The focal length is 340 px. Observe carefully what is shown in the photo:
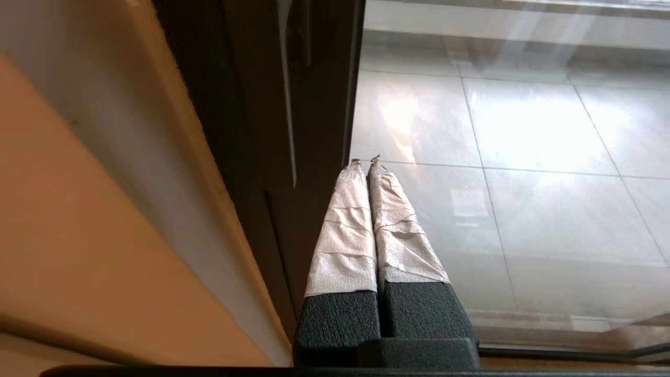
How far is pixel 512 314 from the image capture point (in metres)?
1.116

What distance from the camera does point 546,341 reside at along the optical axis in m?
1.093

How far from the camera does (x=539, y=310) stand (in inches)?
44.61

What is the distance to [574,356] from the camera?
1.049 m

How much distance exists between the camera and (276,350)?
66.8cm

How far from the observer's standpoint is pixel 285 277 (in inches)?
18.88

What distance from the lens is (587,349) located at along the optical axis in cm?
106.4

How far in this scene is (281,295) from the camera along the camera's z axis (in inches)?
21.65
